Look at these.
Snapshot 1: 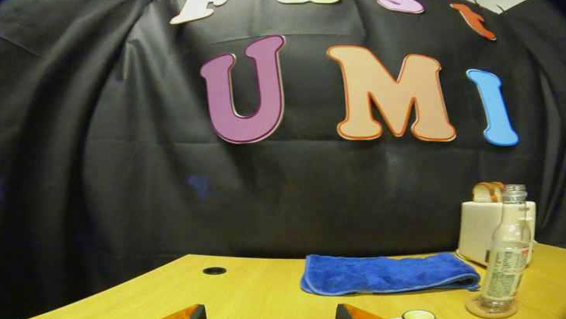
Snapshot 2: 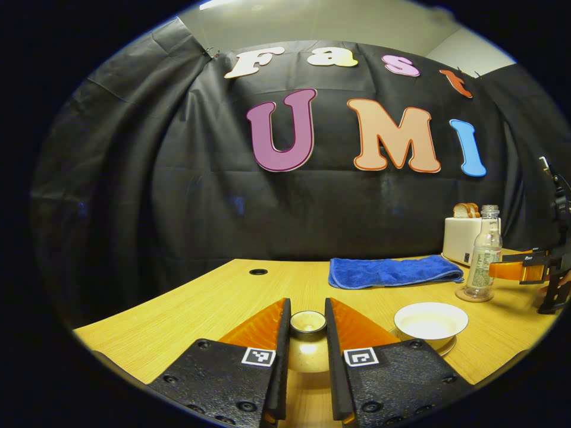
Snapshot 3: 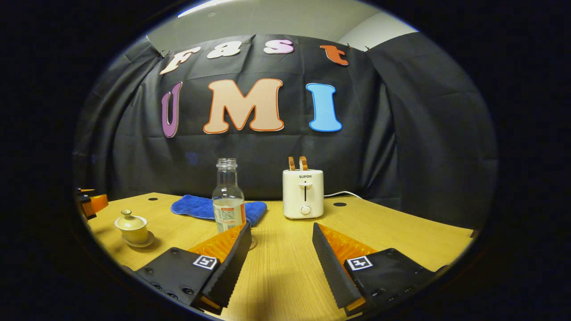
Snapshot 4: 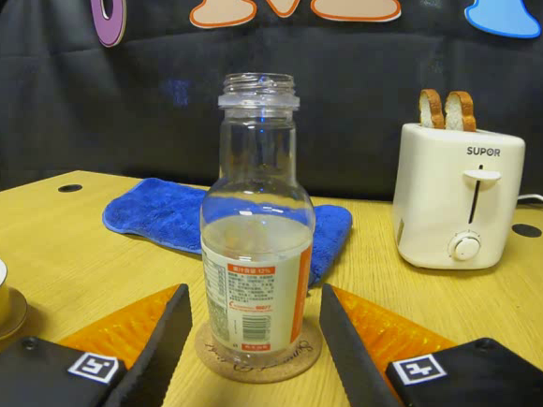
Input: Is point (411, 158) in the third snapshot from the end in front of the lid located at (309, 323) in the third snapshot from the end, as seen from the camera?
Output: No.
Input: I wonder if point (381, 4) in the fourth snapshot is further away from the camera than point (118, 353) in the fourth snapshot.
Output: Yes.
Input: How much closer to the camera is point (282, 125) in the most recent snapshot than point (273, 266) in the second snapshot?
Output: 42.7 cm.
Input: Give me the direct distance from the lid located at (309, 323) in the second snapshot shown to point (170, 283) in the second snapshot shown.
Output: 57.5 cm.
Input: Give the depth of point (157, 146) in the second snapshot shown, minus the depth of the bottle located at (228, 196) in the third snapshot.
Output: 21.7 cm.
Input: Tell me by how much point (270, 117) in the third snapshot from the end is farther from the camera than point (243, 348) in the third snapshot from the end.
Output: 51.5 cm.
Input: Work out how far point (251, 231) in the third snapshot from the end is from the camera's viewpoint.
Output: 64.3 cm.
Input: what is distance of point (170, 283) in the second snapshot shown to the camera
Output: 49.2 cm.
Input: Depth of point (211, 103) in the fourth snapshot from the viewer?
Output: 52.8 cm.
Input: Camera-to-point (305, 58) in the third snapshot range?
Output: 62.2 cm.
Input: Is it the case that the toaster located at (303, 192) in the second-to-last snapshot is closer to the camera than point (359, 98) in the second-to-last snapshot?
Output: Yes.
